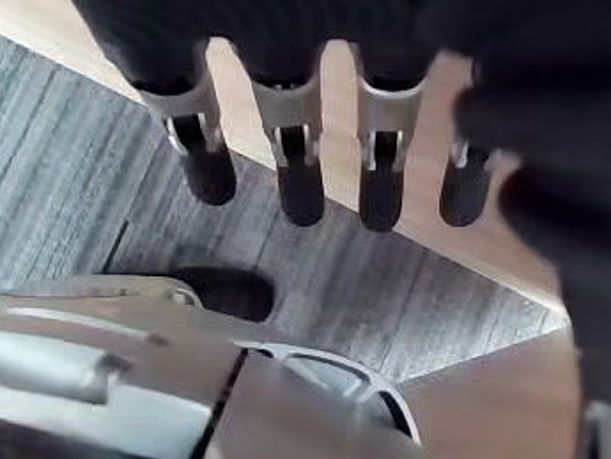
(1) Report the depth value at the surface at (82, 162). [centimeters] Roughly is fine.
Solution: 59
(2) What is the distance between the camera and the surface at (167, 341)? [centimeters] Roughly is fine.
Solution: 12
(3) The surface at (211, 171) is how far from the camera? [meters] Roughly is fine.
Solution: 0.17
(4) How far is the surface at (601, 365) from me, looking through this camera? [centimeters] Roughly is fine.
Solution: 6
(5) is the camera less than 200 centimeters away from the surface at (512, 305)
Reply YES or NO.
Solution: YES
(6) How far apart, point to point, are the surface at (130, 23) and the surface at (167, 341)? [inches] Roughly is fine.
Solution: 2
